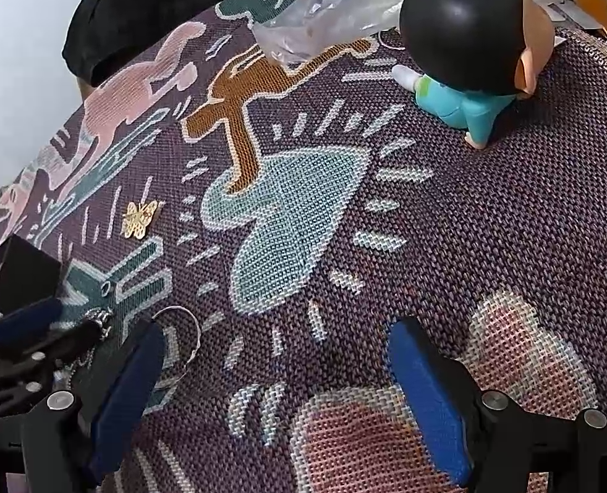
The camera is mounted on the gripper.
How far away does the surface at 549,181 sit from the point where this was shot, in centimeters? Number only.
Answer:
14.0
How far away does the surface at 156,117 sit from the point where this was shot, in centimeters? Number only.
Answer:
35.9
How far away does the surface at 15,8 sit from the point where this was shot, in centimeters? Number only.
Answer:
103.5
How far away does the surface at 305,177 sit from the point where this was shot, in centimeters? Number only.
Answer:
21.2
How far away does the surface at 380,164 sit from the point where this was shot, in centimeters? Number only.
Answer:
19.3
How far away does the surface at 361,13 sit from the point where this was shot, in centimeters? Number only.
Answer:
18.6
